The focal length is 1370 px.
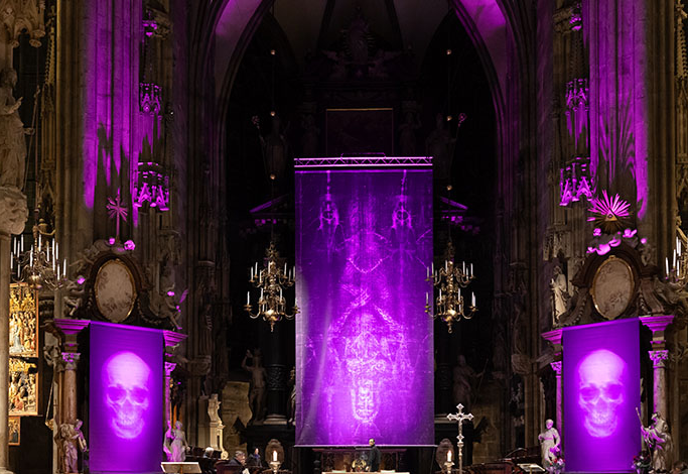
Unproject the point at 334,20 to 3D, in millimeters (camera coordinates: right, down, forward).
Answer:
(-303, -7215, 45817)

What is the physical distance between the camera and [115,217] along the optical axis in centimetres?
2502

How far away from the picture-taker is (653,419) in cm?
2259

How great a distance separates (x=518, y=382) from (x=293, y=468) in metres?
7.67

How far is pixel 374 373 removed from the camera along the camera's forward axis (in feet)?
119

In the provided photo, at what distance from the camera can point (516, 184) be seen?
37.3 metres

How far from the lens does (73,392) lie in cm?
2364

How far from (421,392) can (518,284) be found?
3.81 metres

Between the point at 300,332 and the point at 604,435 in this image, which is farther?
the point at 300,332

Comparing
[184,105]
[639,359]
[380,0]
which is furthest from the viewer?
[380,0]

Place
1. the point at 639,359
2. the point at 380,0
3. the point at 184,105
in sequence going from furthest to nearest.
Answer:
1. the point at 380,0
2. the point at 184,105
3. the point at 639,359

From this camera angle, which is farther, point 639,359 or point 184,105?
point 184,105

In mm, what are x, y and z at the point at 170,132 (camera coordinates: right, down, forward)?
(-3741, -2251, 29611)

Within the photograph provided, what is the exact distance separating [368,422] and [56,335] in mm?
13850

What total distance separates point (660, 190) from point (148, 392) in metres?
10.1

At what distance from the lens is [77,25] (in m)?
25.1

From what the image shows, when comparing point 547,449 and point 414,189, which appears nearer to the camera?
point 547,449

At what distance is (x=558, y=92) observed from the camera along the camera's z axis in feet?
95.9

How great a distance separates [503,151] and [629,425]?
704 inches

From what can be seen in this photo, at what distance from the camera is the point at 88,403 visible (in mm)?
23907

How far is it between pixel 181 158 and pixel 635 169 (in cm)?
1351

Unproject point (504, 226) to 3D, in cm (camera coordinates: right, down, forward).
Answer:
(462, -31, 3962)

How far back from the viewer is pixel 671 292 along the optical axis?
23.2 m
